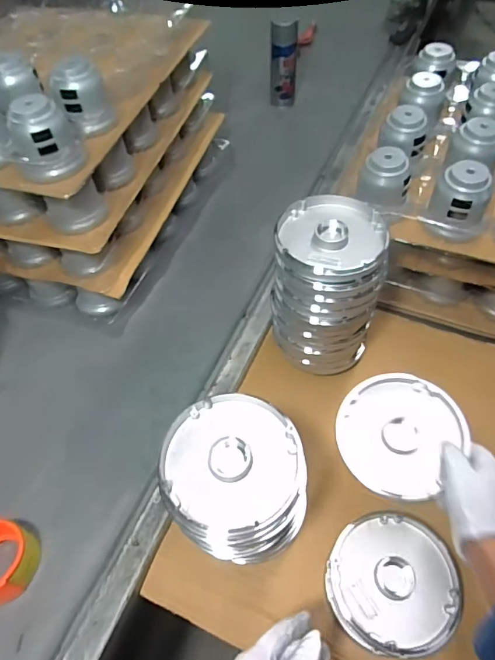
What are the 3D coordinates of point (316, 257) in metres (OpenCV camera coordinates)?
(0.086, -0.091, 0.561)

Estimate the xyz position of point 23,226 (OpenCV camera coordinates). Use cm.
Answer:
(-34.7, -16.0, 69.6)

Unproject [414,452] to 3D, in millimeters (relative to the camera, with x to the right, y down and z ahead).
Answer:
(189, 139, 510)

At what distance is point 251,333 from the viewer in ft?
2.484

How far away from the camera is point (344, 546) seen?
54.3cm

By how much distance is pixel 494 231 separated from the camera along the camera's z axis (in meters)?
0.638

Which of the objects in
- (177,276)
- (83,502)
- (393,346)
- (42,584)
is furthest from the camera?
(177,276)

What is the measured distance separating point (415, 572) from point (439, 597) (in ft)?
0.107

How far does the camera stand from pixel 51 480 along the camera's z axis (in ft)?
2.120

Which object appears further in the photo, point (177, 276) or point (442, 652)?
point (177, 276)

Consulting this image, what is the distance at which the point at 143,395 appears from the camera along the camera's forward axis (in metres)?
0.714

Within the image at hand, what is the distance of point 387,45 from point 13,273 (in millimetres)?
1223

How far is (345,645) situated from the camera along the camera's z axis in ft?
1.742

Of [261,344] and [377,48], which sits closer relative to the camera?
[261,344]

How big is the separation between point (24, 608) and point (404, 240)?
69.8 centimetres

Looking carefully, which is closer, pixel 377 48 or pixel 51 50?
pixel 51 50

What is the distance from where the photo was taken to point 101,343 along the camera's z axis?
0.767 meters

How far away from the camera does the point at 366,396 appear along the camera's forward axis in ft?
1.761

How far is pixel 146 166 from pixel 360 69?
32.34 inches

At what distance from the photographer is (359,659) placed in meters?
0.522

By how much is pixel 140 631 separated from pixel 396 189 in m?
1.163

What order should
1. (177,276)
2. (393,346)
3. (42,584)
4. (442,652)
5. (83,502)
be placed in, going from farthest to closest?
(177,276) > (393,346) > (83,502) > (42,584) > (442,652)

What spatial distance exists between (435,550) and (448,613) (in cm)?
6.3
